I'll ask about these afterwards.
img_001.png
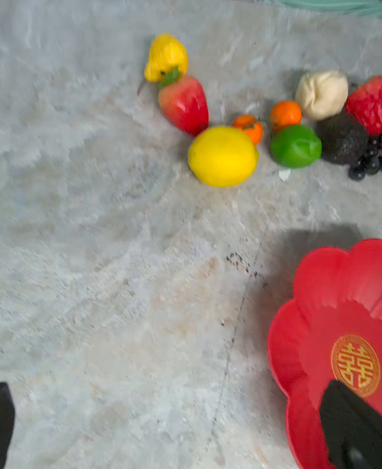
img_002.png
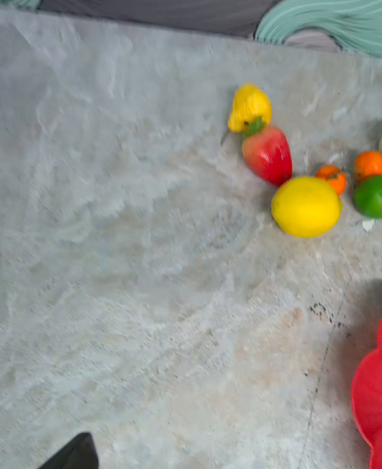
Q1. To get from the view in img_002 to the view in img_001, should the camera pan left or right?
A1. Right

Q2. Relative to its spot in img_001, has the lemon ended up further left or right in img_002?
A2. Right

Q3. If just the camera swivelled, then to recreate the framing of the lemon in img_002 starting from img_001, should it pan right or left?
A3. Left

